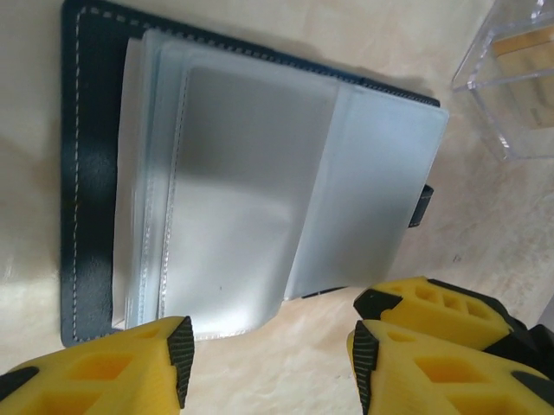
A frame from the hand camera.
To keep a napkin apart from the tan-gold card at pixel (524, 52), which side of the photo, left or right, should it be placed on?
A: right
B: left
B
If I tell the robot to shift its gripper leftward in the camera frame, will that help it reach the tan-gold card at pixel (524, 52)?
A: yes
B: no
B
